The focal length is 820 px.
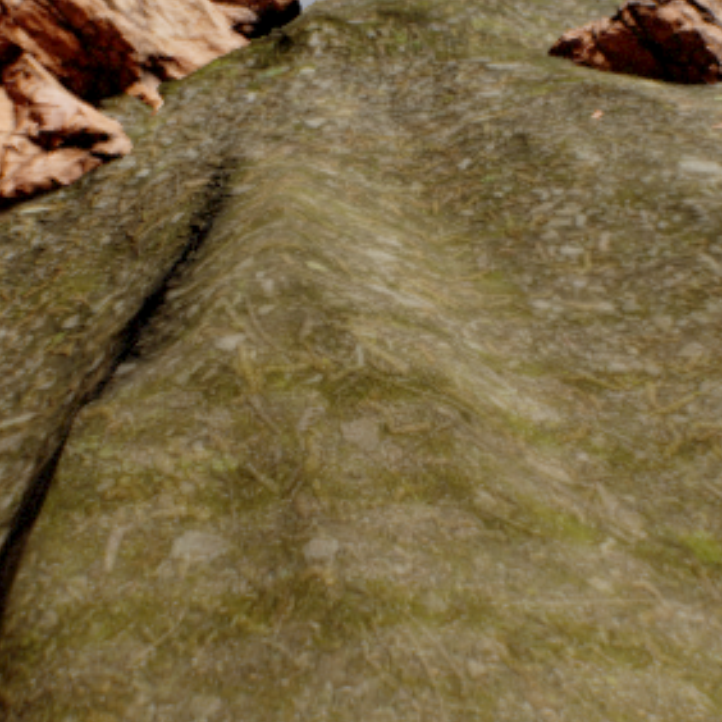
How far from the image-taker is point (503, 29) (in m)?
55.4

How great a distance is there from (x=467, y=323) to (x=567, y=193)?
1045 cm

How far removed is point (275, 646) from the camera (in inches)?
600

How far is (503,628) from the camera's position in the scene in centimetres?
1517

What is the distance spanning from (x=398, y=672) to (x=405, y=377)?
8.42m

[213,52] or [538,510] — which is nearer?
[538,510]

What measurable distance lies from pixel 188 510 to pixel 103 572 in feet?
6.60

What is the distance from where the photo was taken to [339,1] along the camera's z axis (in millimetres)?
63298

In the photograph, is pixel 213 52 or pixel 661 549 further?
pixel 213 52

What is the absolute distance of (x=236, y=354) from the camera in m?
22.3

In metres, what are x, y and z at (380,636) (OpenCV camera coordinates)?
(0.37, 4.70, 14.98)

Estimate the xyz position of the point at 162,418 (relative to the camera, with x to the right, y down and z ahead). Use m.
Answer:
(-4.86, 1.30, 20.85)

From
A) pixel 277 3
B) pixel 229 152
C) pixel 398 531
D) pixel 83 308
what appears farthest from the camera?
pixel 277 3

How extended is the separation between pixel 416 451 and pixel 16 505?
14316 millimetres

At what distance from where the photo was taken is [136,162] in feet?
157

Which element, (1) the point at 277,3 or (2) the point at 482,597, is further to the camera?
(1) the point at 277,3

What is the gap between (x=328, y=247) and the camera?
27.9m

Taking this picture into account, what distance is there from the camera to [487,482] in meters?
18.6

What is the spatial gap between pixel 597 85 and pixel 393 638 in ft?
116

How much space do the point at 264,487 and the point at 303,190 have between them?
667 inches

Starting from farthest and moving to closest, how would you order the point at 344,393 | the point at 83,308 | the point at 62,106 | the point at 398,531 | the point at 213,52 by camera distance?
1. the point at 213,52
2. the point at 62,106
3. the point at 83,308
4. the point at 344,393
5. the point at 398,531

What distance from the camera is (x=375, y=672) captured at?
567 inches

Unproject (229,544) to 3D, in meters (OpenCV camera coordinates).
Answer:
(-2.68, 3.66, 17.69)
